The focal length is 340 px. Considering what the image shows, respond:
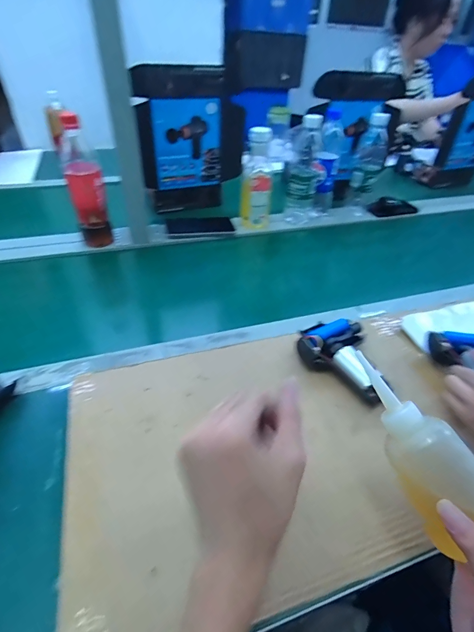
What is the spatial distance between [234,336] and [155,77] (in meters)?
0.537

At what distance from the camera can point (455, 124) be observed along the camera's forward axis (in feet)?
3.229

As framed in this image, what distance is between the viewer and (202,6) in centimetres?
109.8

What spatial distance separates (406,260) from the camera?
96.4 cm

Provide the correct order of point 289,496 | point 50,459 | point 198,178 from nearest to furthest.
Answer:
point 289,496 < point 50,459 < point 198,178

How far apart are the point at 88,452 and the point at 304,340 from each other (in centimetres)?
29.4

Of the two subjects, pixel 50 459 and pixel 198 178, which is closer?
pixel 50 459

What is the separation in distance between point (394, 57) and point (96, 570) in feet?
5.977

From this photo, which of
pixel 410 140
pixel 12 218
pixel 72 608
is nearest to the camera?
pixel 72 608

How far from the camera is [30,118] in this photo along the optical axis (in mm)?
1081

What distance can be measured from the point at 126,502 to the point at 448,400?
0.379 meters

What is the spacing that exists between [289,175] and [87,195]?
0.434 metres

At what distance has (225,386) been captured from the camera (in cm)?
42.5

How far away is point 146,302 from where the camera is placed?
846mm

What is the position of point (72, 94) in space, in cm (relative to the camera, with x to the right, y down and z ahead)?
(-48.9, -65.9, 100.6)

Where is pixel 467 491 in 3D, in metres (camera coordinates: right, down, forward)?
(0.175, 0.133, 0.257)

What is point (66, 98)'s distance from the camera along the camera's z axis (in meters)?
1.013

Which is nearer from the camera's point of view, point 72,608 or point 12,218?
point 72,608

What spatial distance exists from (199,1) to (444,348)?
129.6 centimetres

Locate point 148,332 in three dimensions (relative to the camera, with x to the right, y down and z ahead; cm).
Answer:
(-23.4, 4.4, 89.6)

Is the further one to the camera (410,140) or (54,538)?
(410,140)

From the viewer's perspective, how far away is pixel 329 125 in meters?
0.730

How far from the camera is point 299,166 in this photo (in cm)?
75.0
